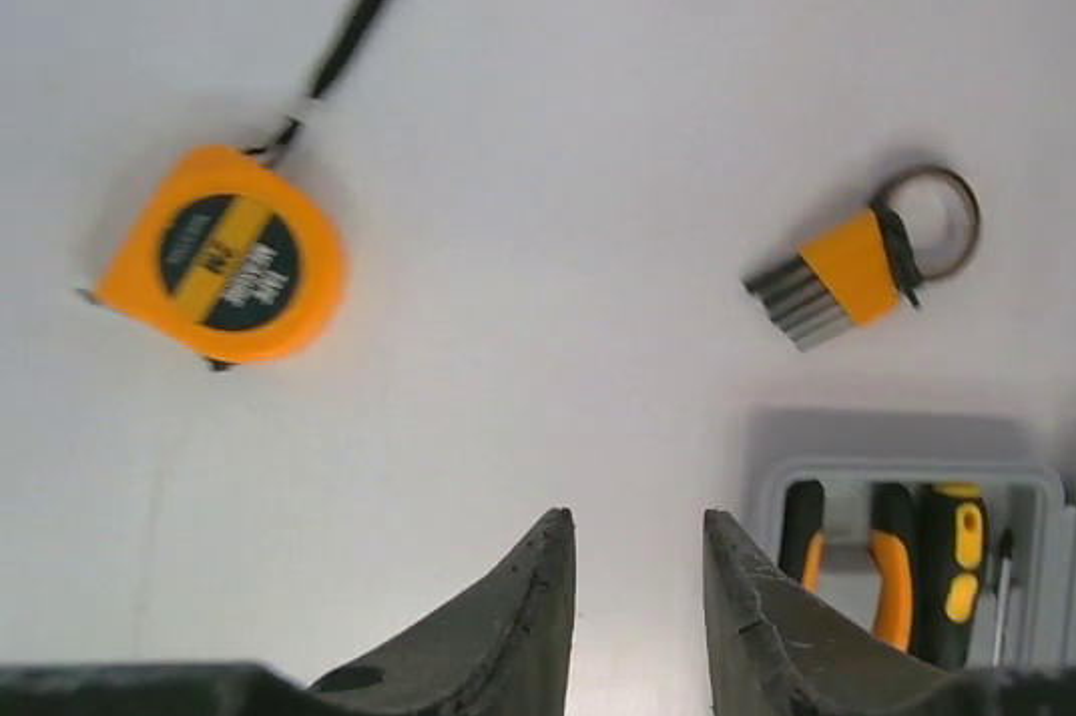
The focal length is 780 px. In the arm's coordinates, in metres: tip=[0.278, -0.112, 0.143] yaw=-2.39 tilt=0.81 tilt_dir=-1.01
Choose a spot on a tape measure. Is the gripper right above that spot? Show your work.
Tape measure: at (229, 263)
Going straight down, the gripper lands at: (567, 455)
Gap right in the picture ≈ -0.103 m
Gap up in the picture ≈ 0.063 m
Picture right, in the arm's axes = (cos(yaw), sin(yaw)) = (cos(-2.39), sin(-2.39)) = (-0.731, -0.683)
Picture up, in the arm's axes = (-sin(yaw), cos(yaw)) = (0.683, -0.731)
Move = gap right · picture right + gap up · picture up = -0.103 · (-0.731, -0.683) + 0.063 · (0.683, -0.731) = (0.118, 0.024) m
Goal = tip + move = (0.278, -0.112) + (0.118, 0.024) = (0.396, -0.088) m
Distance to move = √(0.118² + 0.024²) = 0.120 m
Lined up (within 0.02 m)? 0.120 ≥ 0.02, so no
